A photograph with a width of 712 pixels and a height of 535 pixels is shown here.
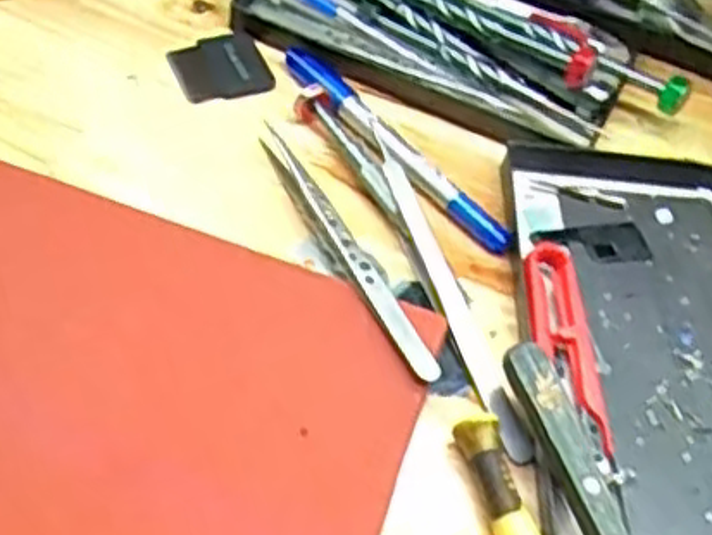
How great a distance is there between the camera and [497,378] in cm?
36.3

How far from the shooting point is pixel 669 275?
39.8cm

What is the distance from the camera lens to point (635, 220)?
1.351 ft

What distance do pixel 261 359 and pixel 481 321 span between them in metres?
0.086

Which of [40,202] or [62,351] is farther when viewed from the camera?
[40,202]

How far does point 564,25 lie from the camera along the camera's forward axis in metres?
0.471

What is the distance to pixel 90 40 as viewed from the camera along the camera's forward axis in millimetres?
436

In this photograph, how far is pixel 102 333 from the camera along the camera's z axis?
0.335m

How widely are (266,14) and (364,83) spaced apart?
5.8 centimetres

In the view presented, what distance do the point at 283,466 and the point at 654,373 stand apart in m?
0.137

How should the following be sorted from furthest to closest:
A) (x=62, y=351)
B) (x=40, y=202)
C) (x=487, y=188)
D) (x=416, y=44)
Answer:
(x=416, y=44) → (x=487, y=188) → (x=40, y=202) → (x=62, y=351)

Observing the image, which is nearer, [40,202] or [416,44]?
[40,202]

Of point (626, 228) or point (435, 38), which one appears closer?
point (626, 228)

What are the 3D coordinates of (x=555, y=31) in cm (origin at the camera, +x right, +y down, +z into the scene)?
(9.1, -10.8, 46.2)

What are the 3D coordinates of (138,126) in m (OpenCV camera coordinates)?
(-0.090, -0.059, 0.408)

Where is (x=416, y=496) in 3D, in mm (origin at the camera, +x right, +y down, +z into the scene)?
(19, 73, 327)

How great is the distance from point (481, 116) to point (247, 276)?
0.446 ft

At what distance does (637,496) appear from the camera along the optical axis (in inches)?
13.24

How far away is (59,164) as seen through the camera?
0.392 m

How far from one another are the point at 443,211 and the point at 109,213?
0.129 meters

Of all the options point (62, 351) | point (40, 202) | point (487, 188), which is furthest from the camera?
point (487, 188)

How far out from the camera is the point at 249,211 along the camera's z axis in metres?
0.388

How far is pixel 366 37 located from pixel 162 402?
202 millimetres
